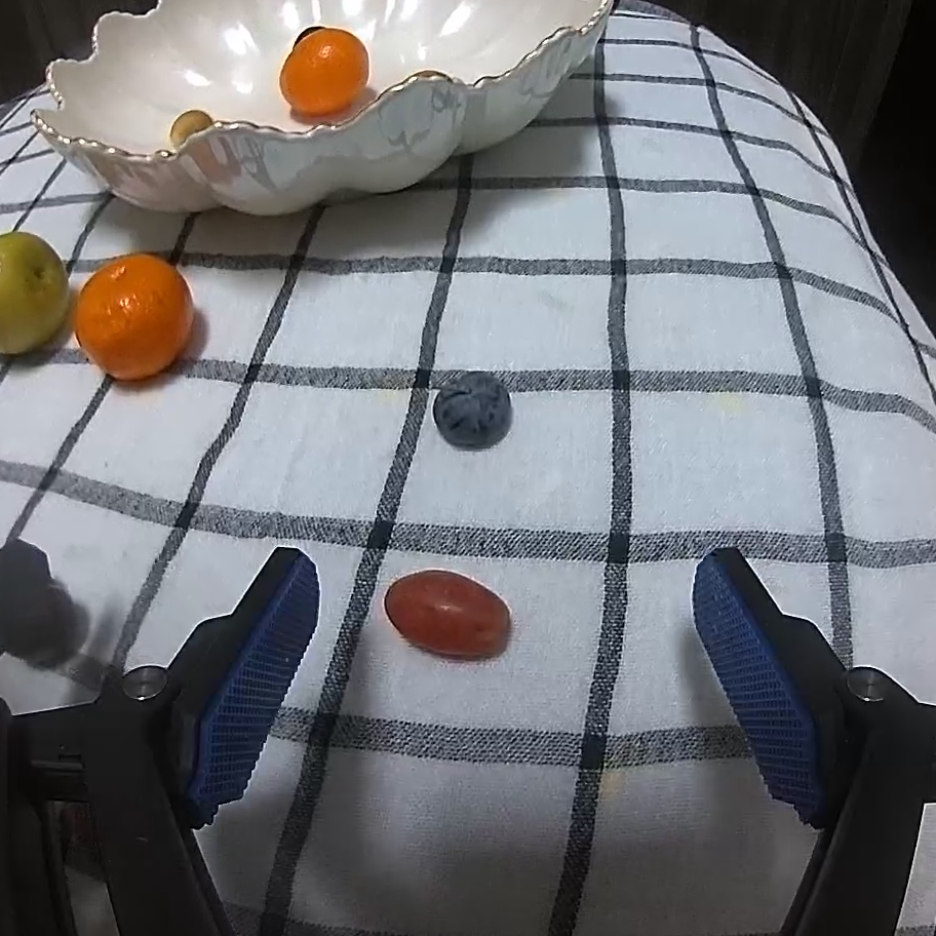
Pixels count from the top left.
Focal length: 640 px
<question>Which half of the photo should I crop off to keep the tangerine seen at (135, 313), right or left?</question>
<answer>Right</answer>
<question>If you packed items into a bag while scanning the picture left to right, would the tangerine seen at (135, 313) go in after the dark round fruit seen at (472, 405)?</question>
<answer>No</answer>
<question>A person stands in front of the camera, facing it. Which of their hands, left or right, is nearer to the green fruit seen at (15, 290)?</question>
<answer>Right</answer>
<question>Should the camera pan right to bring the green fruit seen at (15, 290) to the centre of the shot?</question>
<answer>No</answer>
